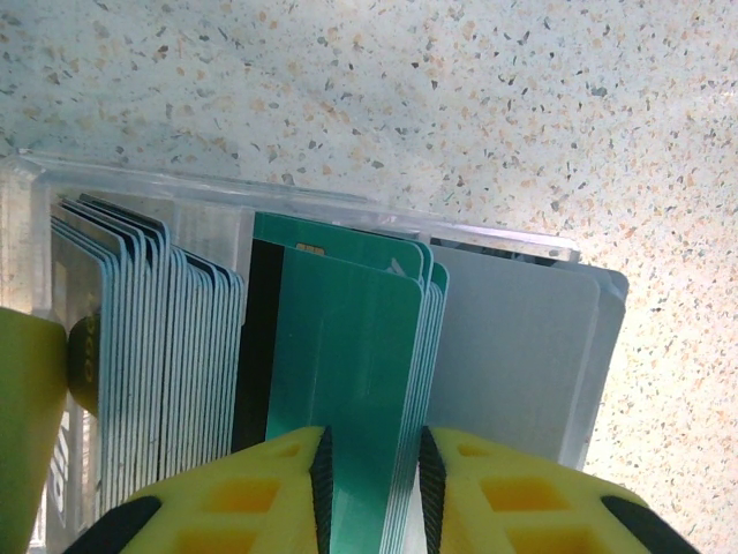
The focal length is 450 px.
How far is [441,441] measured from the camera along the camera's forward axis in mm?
81

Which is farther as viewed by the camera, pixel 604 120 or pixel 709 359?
pixel 709 359

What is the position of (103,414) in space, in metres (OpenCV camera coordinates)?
(-0.042, 0.021, 0.071)

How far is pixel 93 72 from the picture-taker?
10.9 cm

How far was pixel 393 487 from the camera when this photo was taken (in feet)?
0.285

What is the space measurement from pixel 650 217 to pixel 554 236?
0.173 ft

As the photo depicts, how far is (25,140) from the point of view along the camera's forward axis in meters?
0.107

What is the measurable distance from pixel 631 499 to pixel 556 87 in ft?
0.463

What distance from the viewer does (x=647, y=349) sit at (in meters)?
0.208

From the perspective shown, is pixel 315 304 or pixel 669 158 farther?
pixel 669 158

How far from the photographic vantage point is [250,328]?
100 mm

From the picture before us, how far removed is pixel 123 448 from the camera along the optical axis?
73mm

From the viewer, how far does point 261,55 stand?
0.399 ft

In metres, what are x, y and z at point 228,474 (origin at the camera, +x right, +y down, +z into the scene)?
(-0.022, 0.030, 0.070)

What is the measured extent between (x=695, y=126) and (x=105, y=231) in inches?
8.71

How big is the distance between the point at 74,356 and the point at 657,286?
21.9 centimetres

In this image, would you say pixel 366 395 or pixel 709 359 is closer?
pixel 366 395

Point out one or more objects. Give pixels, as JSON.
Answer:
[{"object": "clear acrylic box", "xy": [346, 206]}]
